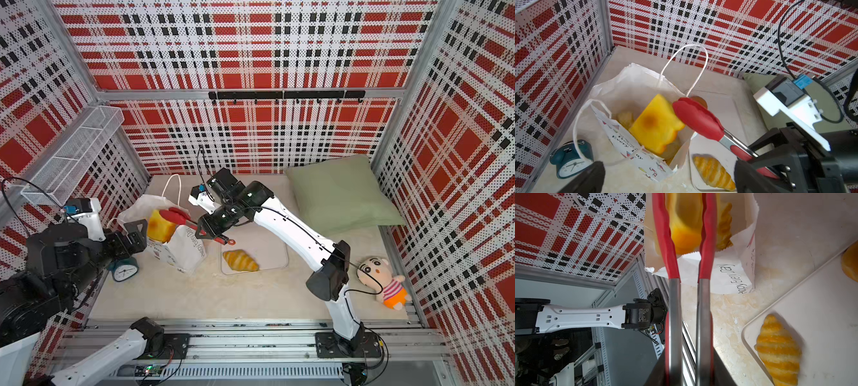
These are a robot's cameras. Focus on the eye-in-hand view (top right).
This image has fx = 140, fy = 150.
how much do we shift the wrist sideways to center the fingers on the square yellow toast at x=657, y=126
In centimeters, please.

left: 2.0

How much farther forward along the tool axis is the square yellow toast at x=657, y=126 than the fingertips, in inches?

5.0

